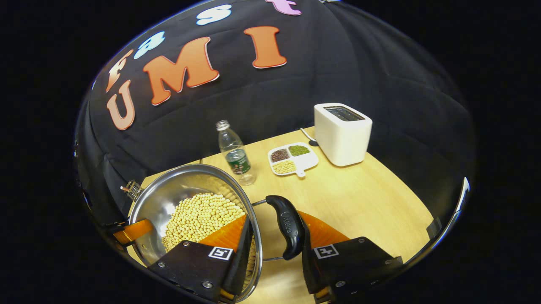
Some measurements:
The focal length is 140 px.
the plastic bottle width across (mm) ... 53
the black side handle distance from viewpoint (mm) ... 108
